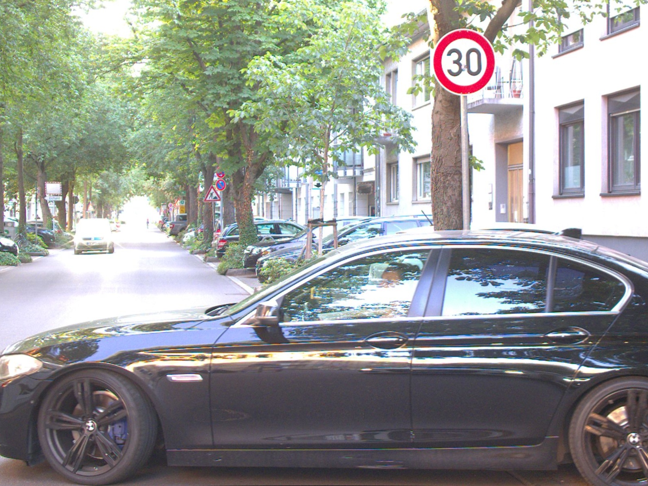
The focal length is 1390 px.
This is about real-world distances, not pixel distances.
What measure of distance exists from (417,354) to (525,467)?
83 cm

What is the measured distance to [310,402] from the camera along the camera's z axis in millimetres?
7551

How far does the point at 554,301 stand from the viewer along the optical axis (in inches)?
298

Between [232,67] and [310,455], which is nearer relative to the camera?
[310,455]

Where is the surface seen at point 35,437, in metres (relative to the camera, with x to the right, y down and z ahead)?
(-1.65, 1.10, 7.89)

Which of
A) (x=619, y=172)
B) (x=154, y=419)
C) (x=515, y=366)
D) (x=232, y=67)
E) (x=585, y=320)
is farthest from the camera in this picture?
(x=232, y=67)

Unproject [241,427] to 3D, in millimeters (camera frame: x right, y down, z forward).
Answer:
(-457, 1023, 7726)

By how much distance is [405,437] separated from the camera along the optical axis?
744cm

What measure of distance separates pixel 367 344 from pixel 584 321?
118 centimetres

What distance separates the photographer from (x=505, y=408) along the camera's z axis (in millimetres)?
7499

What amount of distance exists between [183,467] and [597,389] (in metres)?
2.31

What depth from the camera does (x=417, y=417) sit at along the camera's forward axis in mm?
7567

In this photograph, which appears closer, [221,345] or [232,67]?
[221,345]

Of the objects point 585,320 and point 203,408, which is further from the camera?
point 585,320

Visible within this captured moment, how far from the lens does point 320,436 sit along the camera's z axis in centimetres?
760

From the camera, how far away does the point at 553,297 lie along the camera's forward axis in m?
7.61

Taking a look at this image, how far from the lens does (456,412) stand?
7538 millimetres

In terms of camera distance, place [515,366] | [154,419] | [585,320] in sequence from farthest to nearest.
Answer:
1. [585,320]
2. [154,419]
3. [515,366]

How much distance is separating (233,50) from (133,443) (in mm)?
30467

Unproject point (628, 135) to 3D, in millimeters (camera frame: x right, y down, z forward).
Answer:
(5875, -2057, 26819)

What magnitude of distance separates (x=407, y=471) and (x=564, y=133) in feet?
76.1

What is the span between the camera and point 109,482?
7.79m

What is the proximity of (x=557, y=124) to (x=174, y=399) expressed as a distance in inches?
946
